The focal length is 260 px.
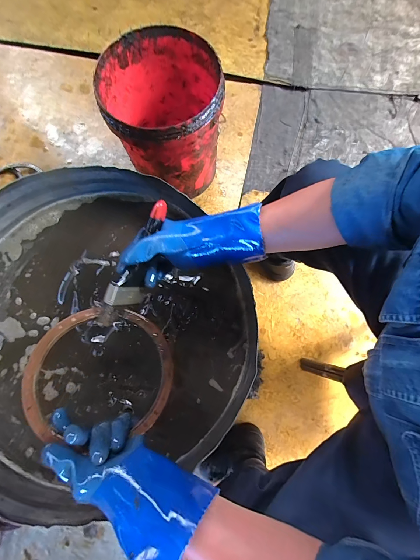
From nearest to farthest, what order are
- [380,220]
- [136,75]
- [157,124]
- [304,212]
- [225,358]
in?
1. [380,220]
2. [304,212]
3. [225,358]
4. [136,75]
5. [157,124]

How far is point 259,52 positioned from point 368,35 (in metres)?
0.378

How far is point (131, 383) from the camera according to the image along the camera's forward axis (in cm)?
47.5

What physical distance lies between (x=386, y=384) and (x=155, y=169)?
68.0cm

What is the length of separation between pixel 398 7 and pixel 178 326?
1313 millimetres

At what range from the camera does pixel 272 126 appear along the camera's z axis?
2.933 ft

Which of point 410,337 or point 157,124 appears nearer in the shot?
point 410,337

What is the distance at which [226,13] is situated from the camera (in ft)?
3.086

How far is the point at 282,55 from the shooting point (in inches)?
35.58

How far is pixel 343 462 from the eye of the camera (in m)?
0.373

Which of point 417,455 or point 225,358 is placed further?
point 225,358

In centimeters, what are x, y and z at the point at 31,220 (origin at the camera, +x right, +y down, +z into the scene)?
(-38.0, -12.7, 55.8)

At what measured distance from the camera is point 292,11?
0.901m

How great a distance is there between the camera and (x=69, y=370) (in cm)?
48.3

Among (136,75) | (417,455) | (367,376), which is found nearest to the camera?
(417,455)

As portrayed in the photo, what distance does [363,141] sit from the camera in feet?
2.879

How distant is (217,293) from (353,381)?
13.40 inches

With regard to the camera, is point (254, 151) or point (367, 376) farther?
point (254, 151)

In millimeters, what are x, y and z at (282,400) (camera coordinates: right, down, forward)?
(209, 347, 752)

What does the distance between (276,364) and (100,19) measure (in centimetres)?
145.7

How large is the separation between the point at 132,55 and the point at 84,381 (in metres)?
0.787

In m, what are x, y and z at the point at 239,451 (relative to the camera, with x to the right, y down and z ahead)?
(0.069, 0.406, 0.618)

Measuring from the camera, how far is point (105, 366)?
480 mm
